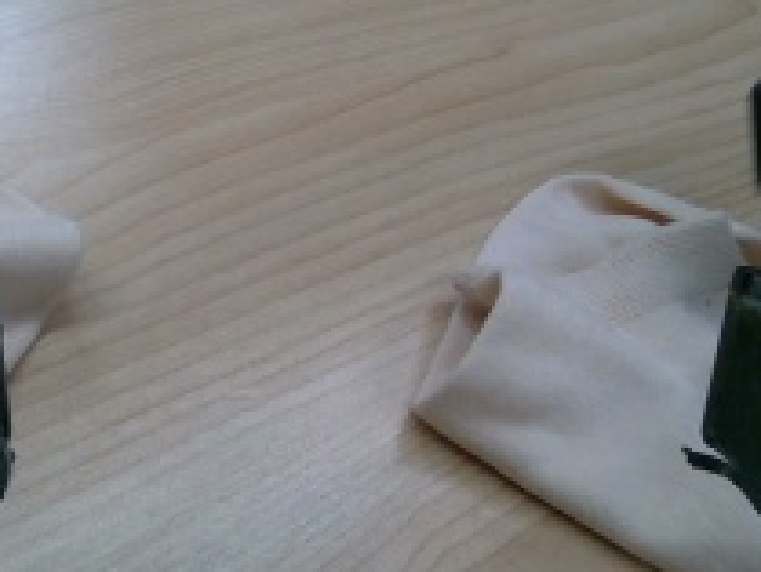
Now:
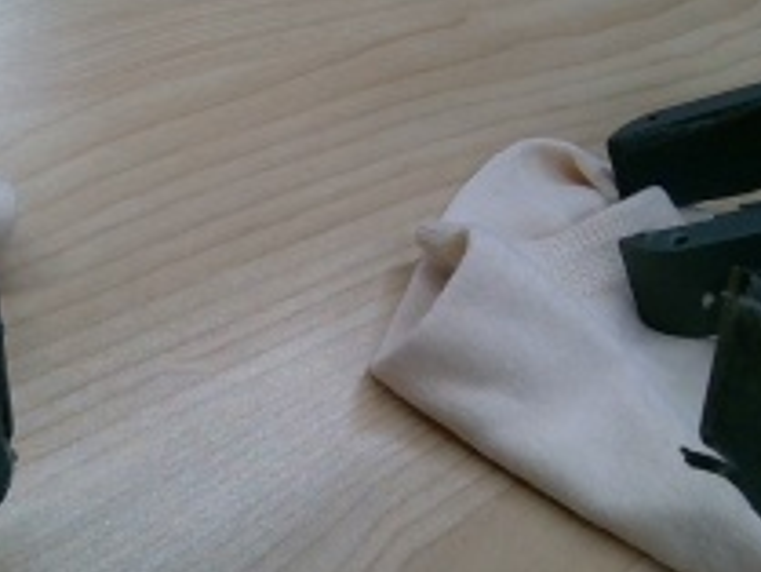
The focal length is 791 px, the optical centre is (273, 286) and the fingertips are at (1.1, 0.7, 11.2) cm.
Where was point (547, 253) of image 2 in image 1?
[586, 286]
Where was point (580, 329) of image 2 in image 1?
[624, 361]
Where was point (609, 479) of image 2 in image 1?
[655, 513]
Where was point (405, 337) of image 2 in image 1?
[446, 377]
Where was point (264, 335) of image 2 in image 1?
[314, 362]
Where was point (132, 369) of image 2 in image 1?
[190, 395]
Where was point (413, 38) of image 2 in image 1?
[457, 70]
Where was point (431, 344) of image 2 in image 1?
[471, 384]
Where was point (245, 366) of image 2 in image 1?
[296, 392]
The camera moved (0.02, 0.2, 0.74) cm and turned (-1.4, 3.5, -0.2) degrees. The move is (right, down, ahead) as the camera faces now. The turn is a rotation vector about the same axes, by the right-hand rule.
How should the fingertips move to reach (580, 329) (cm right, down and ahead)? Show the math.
Same point in image 1: (624, 361)
Lens distortion: small
Corrected for the turn = (624, 361) rotated by (1.4, -3.5, 0.2) degrees = (567, 341)
Shift in x = 567 - 580 = -13 px
Pixels from centre = 567 - 273 = 294 px
Depth = (focal length * move right - pixels from centre * move ahead) / shift = (791 * 0.02 - 294 * 0.74) / (-13) = (15.82 - 217.56) / (-13) = -201.74 / (-13) = 15.5 cm
Right of the camera = (x - centre x) * depth / focal length = (580 - 273) * 15.5 / 791 = 6.0 cm
Down from the camera = (y - centre y) * depth / focal length = (329 - 286) * 15.5 / 791 = 0.8 cm
From the fingertips = (right, down, depth) - fingertips = (6.0, 0.8, 15.5) - (1.1, 0.7, 11.2) = (4.9, 0.1, 4.3) cm
Between the fingers? no
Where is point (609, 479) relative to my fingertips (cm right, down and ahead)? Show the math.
Same point in image 1: (655, 513)
Lens distortion: small
Corrected for the turn = (655, 513) rotated by (1.4, -3.5, 0.2) degrees = (594, 488)
Shift in x = 594 - 609 = -15 px
Pixels from centre = 594 - 273 = 321 px
Depth = (focal length * move right - pixels from centre * move ahead) / shift = (791 * 0.02 - 321 * 0.74) / (-15) = (15.82 - 237.54) / (-15) = -221.72 / (-15) = 14.8 cm
Right of the camera = (x - centre x) * depth / focal length = (609 - 273) * 14.8 / 791 = 6.3 cm
Down from the camera = (y - centre y) * depth / focal length = (479 - 286) * 14.8 / 791 = 3.6 cm
From the fingertips = (right, down, depth) - fingertips = (6.3, 3.6, 14.8) - (1.1, 0.7, 11.2) = (5.2, 2.9, 3.6) cm
Between the fingers? no
